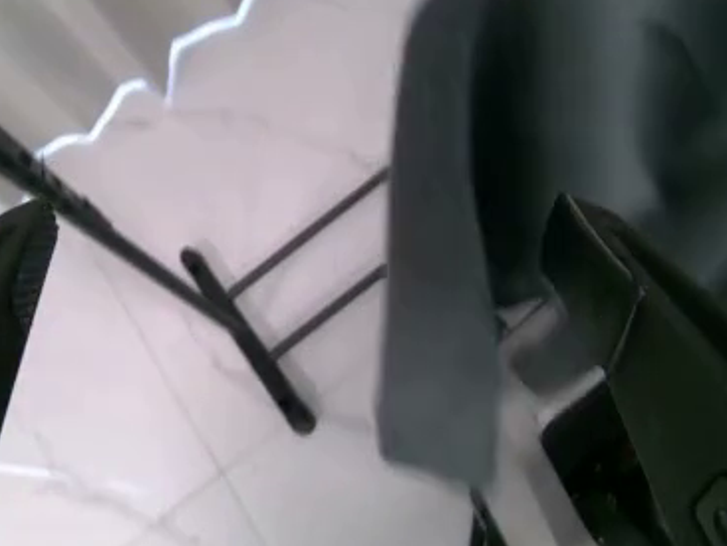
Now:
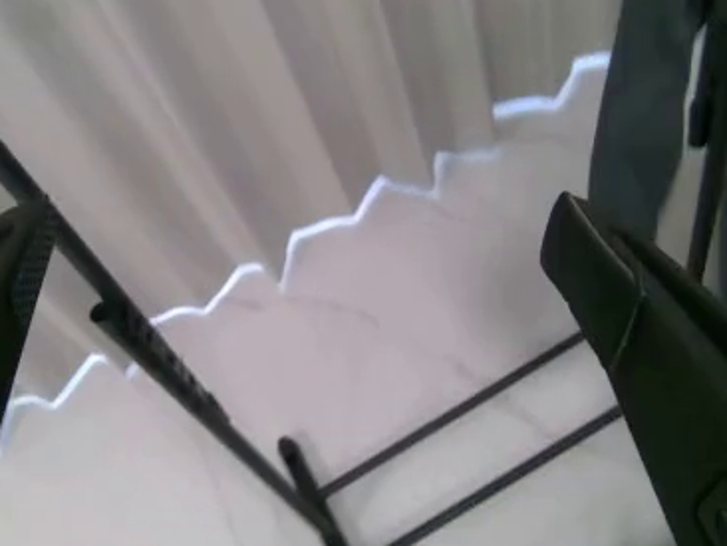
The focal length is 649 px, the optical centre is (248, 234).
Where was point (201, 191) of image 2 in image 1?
[63, 1]
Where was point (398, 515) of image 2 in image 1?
[302, 302]
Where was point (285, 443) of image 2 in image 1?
[187, 254]
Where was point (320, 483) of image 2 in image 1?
[226, 286]
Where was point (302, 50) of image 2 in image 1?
out of view
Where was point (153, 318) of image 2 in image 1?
[39, 150]
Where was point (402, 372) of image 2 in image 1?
[297, 169]
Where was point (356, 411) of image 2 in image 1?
[255, 214]
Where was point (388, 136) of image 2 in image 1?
out of view
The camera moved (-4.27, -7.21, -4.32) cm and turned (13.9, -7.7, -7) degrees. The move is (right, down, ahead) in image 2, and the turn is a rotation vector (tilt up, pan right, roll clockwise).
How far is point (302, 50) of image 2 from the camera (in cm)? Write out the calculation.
Match in image 1: out of view, so can't triangulate
Depth ≈ 125.8 cm
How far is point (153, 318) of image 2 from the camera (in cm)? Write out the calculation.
Match in image 1: (39, 150)
Lens distortion: small
Without the rotation = (39, 150) rotated by (-13.9, 7.7, 7) degrees = (135, 289)
Shift in y = 289 - 318 = -29 px
Pixels from centre = 289 - 234 = 55 px
Depth = (focal length * move down - pixels from centre * move ahead) / shift = (649 * (-7.21) - 55 * (-4.32)) / (-29) = (-4679.29 - (-237.6)) / (-29) = -4441.69 / (-29) = 153.2 cm
